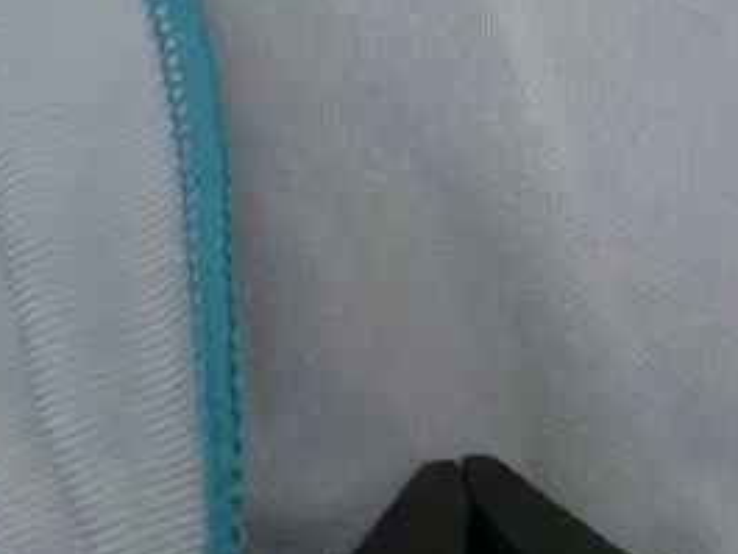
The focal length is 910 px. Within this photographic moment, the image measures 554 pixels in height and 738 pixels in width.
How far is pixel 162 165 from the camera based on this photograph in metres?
0.110

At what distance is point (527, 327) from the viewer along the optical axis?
0.352 ft

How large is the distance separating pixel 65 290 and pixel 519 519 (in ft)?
0.196

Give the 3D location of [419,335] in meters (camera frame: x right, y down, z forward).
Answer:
(0.006, 0.007, 0.109)

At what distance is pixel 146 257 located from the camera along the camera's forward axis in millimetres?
108

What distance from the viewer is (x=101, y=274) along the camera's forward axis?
0.108 m

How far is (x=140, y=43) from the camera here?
4.45 inches

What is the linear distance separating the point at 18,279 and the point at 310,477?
0.141 ft

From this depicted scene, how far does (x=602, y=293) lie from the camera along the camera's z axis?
4.16 inches

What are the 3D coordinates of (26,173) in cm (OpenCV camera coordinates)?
(-4.2, -1.2, 11.1)

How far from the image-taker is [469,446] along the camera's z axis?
0.352 ft

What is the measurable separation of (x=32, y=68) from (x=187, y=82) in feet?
0.065

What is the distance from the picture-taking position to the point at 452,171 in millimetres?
110

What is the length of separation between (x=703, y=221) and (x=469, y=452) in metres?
0.039

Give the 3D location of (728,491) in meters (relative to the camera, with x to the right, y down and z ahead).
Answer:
(0.042, 0.025, 0.103)

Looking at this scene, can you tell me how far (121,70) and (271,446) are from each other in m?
0.050

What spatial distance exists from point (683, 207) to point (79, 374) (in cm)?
7.4

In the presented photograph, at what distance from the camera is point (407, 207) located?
0.110m
